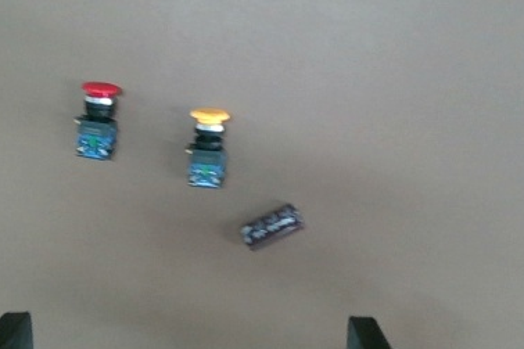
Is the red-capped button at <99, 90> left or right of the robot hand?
left
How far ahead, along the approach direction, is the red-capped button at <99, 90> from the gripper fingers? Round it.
approximately 40 centimetres
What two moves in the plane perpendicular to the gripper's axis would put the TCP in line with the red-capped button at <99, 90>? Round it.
left: 12 centimetres / up: 6 centimetres
